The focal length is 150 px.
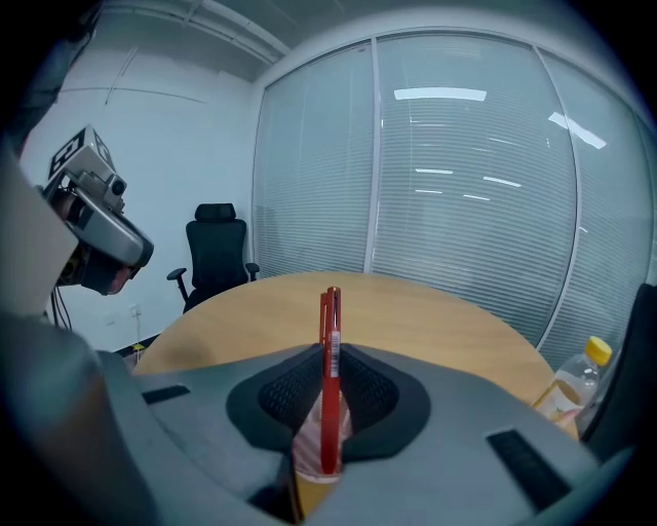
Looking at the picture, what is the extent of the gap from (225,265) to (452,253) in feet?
5.12

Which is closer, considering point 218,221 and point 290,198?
point 290,198

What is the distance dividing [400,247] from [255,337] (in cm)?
71.9

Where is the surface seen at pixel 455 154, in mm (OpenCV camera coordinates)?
(564, -503, 500)

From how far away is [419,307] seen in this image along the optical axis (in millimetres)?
456

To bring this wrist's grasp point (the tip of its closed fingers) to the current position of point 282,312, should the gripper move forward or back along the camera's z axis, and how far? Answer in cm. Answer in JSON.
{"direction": "forward", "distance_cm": 29.7}

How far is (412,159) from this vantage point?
61.2 centimetres

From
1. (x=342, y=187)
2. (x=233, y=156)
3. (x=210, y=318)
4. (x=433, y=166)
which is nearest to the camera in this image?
(x=210, y=318)

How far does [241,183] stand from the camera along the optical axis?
1.26 metres

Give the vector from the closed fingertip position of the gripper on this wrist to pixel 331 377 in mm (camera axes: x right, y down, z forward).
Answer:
(7, 26, -11)

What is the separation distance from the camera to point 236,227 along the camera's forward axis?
1206mm

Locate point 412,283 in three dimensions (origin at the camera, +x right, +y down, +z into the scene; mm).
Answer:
(393, 86, 697)

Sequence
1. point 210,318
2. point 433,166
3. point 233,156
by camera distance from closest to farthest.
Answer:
point 210,318 < point 433,166 < point 233,156

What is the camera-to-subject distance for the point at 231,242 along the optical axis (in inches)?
46.77

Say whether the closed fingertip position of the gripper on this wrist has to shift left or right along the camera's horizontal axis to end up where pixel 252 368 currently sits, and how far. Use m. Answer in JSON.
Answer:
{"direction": "left", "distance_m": 0.030}

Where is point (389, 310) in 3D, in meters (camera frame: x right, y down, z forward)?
(0.177, 0.137, 0.441)

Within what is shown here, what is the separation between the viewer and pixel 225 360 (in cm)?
22.5

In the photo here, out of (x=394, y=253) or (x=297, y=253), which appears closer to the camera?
(x=394, y=253)

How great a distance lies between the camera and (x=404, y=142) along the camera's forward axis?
0.60 meters

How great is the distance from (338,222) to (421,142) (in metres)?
0.61

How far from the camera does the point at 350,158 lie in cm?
76.0

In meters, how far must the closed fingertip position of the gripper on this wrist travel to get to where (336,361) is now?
0.02

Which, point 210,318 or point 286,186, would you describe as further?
point 286,186

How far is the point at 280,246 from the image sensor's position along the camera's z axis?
3.818 feet

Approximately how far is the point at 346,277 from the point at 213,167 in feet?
4.81

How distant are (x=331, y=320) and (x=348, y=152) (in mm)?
933

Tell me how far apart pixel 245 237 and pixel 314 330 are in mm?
1287
